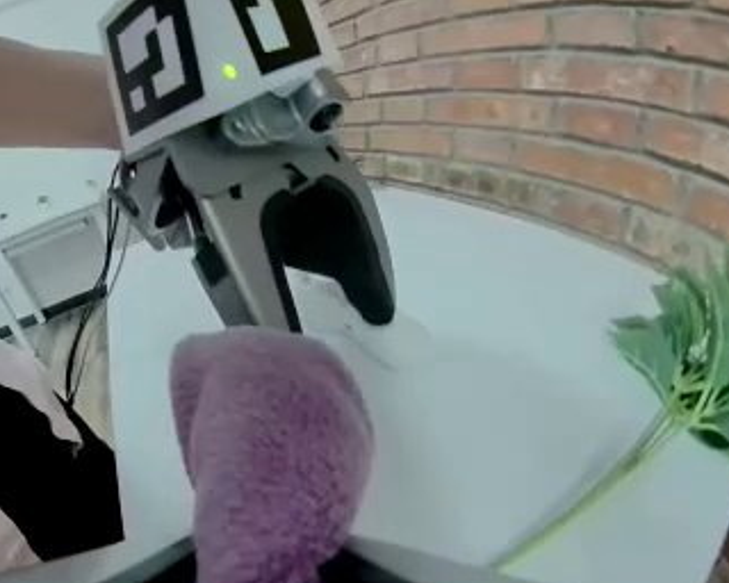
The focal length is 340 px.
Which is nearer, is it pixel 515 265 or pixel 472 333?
pixel 472 333

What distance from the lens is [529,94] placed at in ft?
1.58

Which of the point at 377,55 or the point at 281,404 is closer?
the point at 281,404

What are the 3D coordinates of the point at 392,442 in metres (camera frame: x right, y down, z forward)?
(0.020, 0.086, 0.190)

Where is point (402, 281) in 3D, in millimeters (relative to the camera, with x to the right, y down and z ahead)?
(40, -11, 379)

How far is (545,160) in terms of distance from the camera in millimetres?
498

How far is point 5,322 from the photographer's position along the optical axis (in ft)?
5.05

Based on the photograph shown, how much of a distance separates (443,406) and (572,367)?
114mm

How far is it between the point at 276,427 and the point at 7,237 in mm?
2028

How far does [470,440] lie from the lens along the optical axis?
19.3 cm

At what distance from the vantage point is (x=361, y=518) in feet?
0.48

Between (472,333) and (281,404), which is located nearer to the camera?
(281,404)

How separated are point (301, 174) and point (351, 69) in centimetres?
71.4

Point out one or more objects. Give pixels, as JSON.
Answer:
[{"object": "cloth", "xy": [258, 461]}]

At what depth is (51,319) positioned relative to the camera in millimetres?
1735

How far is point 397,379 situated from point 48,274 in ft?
7.96

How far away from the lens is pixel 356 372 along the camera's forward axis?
24.7cm

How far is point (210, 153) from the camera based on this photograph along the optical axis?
4.94 inches
